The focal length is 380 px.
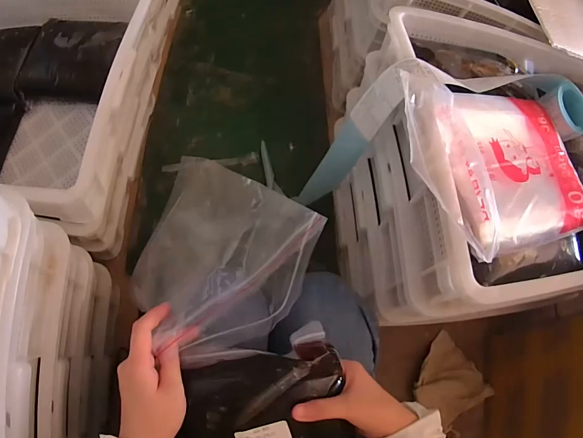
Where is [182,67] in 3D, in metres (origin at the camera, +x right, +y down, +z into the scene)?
(-0.306, -0.430, 0.993)

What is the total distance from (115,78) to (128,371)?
36.8 cm

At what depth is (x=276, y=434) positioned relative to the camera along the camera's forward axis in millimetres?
307

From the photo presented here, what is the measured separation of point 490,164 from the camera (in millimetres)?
392

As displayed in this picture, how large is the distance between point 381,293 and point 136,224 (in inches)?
21.98

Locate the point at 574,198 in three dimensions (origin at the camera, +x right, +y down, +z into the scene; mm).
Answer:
(385, -28, 414)

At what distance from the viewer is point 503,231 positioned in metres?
0.359

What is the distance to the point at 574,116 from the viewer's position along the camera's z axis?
0.460 meters

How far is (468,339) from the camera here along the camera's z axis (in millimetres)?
732

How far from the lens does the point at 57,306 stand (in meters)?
0.342

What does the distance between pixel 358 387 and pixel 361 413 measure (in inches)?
1.06

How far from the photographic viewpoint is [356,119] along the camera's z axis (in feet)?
1.615

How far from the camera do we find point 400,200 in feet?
1.561

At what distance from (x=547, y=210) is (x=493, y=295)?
15.5 centimetres

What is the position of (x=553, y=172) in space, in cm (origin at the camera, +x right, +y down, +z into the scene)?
(35.4, -6.3, 42.5)

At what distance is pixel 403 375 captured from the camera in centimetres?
68.6
